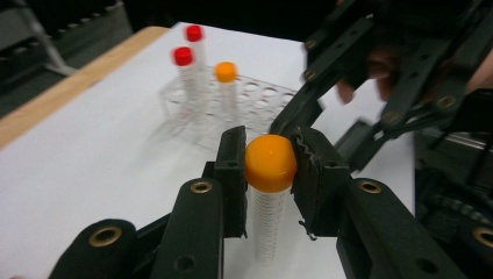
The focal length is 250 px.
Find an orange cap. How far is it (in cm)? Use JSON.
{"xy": [269, 157], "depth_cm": 8.4}
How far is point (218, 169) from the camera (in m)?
0.073
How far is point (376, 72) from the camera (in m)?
0.183
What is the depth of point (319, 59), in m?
0.156
